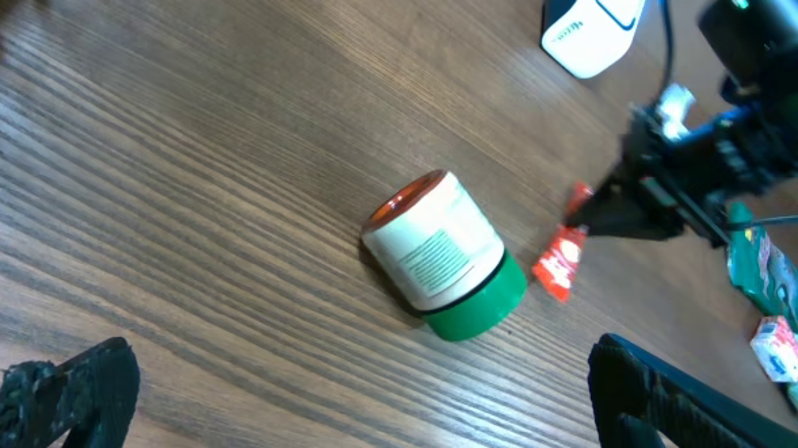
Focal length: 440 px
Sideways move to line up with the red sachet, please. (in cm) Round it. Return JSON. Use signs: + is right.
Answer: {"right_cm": 15}
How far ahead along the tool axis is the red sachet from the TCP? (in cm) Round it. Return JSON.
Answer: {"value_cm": 23}
